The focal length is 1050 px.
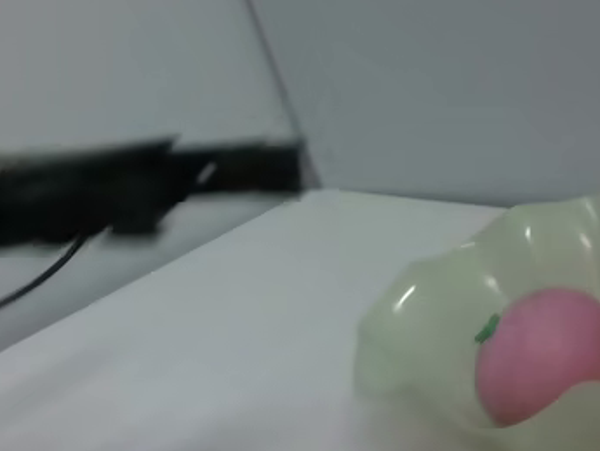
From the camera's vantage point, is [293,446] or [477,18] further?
[477,18]

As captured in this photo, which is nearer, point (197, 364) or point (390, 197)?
point (197, 364)

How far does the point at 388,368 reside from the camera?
0.493m

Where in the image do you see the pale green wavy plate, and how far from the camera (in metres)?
(435,331), 0.541 metres

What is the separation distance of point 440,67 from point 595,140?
134 mm

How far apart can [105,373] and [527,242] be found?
0.313m

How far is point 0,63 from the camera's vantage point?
0.846m

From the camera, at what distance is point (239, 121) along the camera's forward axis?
94.5 cm

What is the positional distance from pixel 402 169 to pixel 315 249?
103 mm

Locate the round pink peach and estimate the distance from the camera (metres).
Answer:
(552, 352), 0.441 metres

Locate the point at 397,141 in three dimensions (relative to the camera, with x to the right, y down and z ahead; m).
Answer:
(0.078, -0.067, 0.845)

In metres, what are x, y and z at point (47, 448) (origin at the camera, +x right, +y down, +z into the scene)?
(-0.153, 0.135, 0.641)

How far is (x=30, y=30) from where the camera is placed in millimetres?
852

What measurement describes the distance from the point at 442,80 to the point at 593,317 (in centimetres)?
34.5

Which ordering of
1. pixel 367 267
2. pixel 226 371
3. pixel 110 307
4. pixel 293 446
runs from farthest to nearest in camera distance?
pixel 110 307 > pixel 367 267 > pixel 226 371 > pixel 293 446

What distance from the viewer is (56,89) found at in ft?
2.851

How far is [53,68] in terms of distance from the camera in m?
0.865

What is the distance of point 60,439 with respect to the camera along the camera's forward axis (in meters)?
0.646

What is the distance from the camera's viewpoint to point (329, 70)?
0.876 metres
